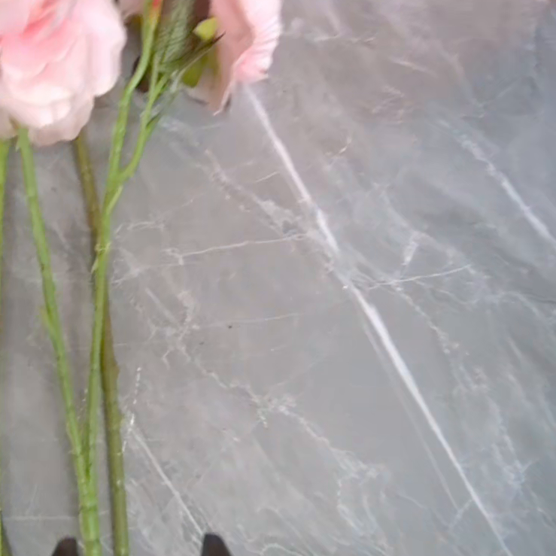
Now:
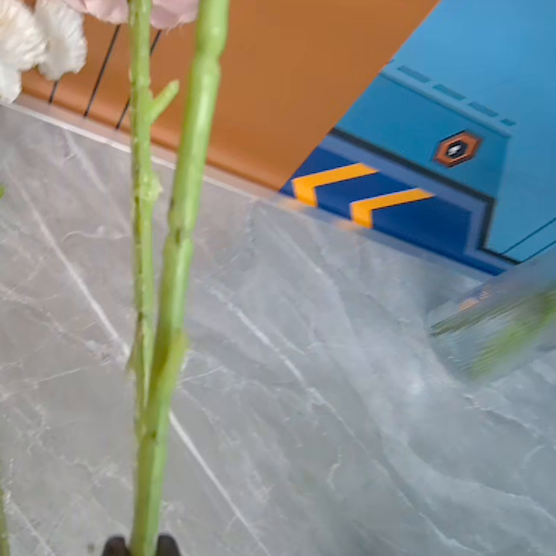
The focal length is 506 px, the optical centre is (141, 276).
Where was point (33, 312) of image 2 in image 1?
[184, 146]
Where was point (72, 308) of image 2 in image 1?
[243, 145]
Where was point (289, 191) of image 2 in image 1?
out of view
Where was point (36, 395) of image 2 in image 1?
[181, 275]
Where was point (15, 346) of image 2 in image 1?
[154, 196]
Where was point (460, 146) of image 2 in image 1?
out of view
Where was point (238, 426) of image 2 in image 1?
[486, 362]
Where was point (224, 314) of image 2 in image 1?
[479, 182]
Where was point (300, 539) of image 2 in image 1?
out of view
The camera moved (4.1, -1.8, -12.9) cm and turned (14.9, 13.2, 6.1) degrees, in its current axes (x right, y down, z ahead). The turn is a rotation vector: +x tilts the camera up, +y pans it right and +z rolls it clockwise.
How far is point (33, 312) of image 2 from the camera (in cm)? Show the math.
Match in image 1: (184, 146)
Lens distortion: small, but non-square pixels can throw off triangulation
Depth by eye ≈ 36.9 cm
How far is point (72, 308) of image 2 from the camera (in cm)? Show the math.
Match in image 1: (243, 145)
Lens distortion: small, but non-square pixels can throw off triangulation
Depth by eye ≈ 38.4 cm
